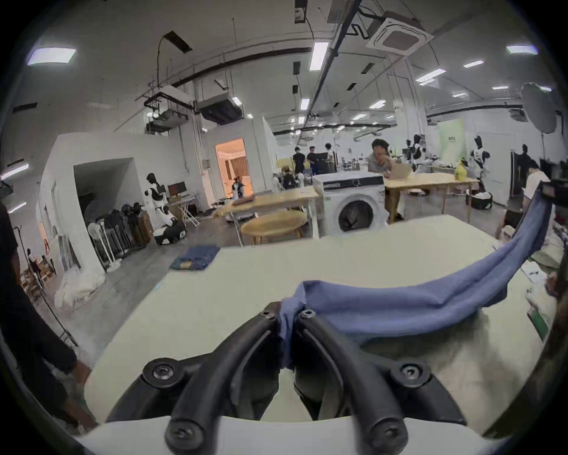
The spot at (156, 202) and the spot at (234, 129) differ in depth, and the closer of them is the spot at (156, 202).
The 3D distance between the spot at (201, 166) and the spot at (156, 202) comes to 2.95 m.
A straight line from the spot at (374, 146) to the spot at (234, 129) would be 5.25 m long.
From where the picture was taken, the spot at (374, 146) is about 1.86 m away.
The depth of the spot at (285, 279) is 0.68 m.
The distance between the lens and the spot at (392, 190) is 1.37 m.
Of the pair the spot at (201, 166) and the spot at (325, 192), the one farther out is the spot at (201, 166).
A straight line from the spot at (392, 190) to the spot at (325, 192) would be 0.69 m long.
